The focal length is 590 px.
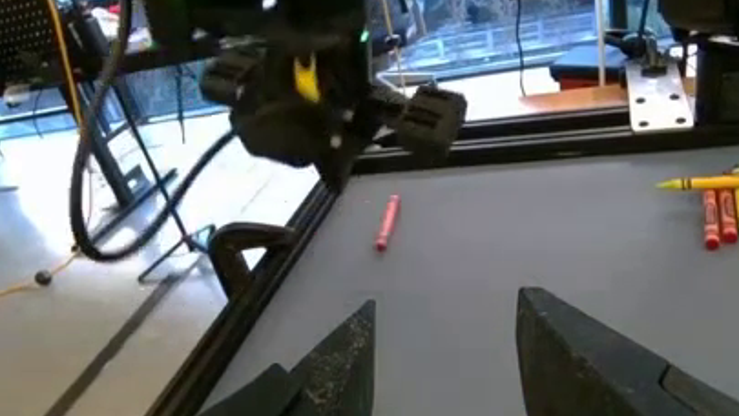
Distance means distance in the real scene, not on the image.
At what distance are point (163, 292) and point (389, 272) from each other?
73.83 inches

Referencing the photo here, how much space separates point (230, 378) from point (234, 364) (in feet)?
0.041

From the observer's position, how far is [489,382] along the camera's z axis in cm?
34.2

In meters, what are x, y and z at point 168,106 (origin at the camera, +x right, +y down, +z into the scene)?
(-1.268, -0.639, 3.754)

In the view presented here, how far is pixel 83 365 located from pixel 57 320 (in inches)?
14.91

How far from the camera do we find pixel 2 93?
2.206 meters

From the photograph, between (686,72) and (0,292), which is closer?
(686,72)

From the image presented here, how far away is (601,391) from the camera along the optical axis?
0.225 ft

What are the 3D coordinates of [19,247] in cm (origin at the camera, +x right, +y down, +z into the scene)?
(-167.9, 18.9, 283.3)

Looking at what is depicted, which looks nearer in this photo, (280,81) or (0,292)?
(280,81)

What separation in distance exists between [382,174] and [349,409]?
537mm

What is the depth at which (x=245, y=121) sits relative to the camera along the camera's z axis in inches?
13.65

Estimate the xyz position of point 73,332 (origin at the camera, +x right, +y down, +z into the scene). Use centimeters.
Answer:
(-103.7, 43.9, 207.0)

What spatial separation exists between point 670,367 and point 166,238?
8.593 feet

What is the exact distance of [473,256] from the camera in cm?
45.0

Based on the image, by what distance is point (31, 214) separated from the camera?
3.144 meters

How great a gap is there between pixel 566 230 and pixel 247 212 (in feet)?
7.211

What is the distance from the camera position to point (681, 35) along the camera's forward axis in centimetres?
50.2

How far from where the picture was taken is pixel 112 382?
1782 mm

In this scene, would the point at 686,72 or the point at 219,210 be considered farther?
the point at 219,210

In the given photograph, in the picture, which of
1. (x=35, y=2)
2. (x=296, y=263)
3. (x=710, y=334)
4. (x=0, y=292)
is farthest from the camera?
(x=0, y=292)

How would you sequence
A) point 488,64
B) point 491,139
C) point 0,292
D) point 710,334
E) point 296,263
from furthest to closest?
point 488,64
point 0,292
point 491,139
point 296,263
point 710,334

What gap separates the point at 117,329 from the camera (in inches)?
79.69
